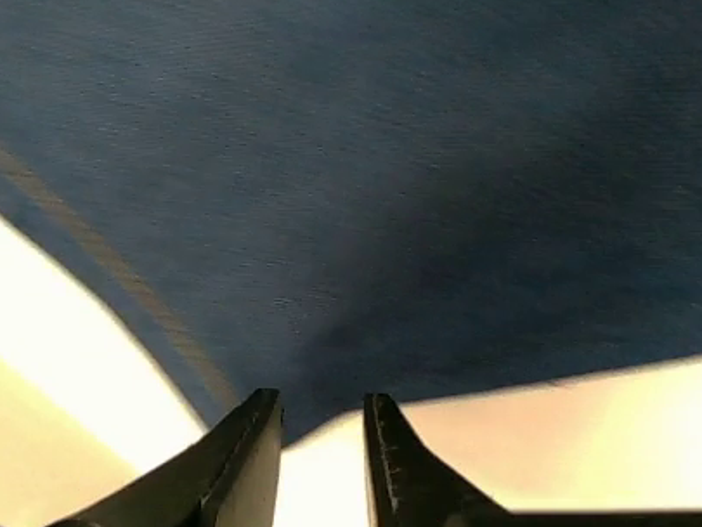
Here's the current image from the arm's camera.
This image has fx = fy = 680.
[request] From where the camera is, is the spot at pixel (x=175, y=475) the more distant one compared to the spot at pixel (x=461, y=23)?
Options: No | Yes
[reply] No
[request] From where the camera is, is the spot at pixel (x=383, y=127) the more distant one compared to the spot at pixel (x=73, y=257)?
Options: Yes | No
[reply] No
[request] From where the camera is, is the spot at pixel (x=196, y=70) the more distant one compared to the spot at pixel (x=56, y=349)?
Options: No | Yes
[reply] No
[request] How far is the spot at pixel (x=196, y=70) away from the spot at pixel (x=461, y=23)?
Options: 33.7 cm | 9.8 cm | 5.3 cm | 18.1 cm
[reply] 5.3 cm
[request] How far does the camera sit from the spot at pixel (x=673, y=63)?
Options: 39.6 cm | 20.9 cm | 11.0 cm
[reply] 11.0 cm
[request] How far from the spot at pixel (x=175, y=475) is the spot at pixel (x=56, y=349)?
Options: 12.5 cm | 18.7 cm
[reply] 12.5 cm
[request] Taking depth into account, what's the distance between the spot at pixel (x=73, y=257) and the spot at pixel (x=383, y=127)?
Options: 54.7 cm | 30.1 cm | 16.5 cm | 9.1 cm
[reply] 9.1 cm
